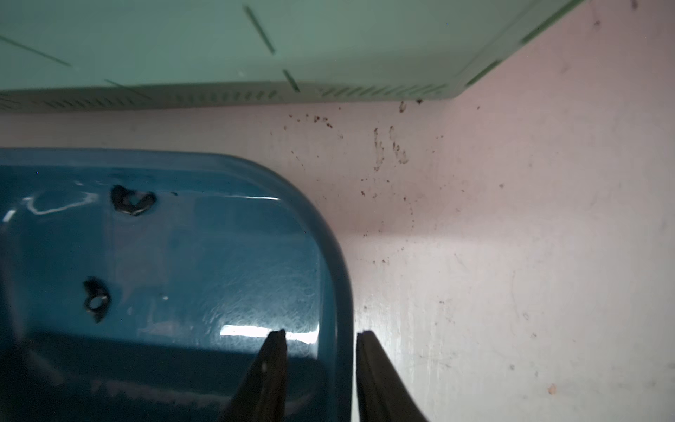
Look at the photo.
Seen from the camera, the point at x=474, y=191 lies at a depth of 132 millimetres.
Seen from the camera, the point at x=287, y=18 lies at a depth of 65 millimetres.
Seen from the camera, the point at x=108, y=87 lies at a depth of 112 millimetres.
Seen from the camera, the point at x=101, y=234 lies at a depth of 156 millimetres.
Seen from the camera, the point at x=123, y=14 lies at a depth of 63 millimetres.
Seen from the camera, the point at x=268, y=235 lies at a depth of 144 millimetres.
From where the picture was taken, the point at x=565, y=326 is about 137 millimetres away.
